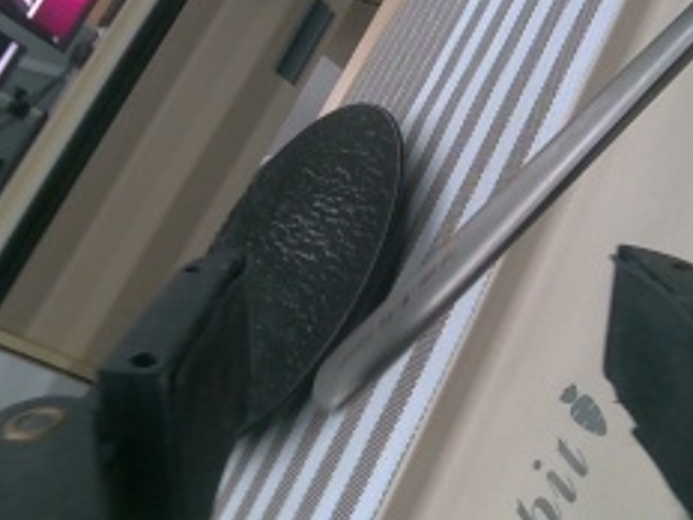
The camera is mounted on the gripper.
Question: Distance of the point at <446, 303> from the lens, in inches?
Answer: 4.2 in

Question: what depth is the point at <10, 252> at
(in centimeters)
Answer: 101.7 cm

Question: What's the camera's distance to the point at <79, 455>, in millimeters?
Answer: 64 mm

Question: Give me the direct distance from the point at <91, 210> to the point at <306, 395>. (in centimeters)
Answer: 117.7 cm

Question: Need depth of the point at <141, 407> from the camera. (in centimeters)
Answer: 7.2 cm

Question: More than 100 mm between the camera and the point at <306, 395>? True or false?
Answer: True

